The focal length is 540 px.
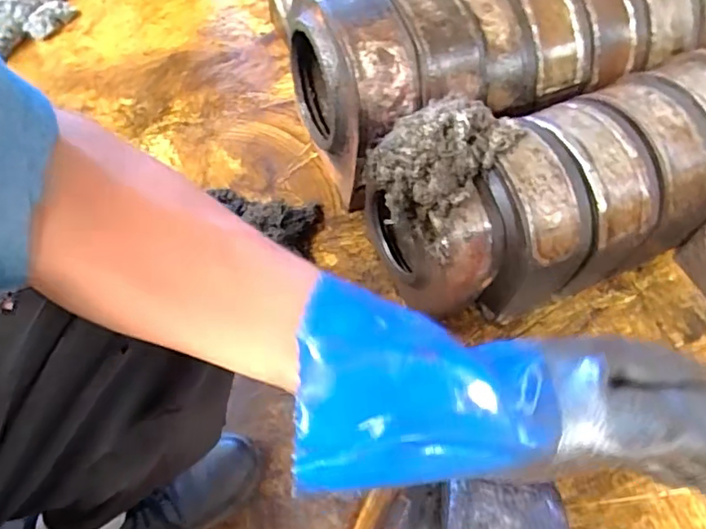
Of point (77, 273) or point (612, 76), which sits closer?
point (77, 273)

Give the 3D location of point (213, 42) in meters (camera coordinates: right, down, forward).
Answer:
(-0.313, -0.499, 1.179)

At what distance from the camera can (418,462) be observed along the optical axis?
250 mm

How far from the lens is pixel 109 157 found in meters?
0.27

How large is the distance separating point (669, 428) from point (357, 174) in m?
0.69

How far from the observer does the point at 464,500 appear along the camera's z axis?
0.45 m

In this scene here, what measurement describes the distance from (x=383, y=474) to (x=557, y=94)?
31.01 inches

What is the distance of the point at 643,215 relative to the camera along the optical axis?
0.74 meters

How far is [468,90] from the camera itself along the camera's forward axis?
0.80m

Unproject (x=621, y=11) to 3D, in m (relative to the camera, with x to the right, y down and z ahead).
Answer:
(0.431, -0.409, 0.881)

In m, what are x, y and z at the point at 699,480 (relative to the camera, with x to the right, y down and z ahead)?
(0.184, 0.114, 0.308)

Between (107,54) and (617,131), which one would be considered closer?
(617,131)

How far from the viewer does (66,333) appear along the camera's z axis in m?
0.33

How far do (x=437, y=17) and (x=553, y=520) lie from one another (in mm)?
637

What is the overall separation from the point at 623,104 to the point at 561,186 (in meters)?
0.18

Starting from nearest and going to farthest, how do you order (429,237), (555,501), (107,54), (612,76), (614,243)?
1. (555,501)
2. (429,237)
3. (614,243)
4. (612,76)
5. (107,54)

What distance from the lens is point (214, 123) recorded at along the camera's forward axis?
1.05 meters

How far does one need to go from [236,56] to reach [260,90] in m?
0.11

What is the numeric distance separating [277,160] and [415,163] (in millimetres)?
425

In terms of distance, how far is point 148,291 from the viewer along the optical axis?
0.27m

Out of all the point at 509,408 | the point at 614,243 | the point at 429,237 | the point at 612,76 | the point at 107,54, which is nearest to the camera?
the point at 509,408

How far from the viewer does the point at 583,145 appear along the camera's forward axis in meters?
0.73

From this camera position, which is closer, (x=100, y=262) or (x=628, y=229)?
(x=100, y=262)
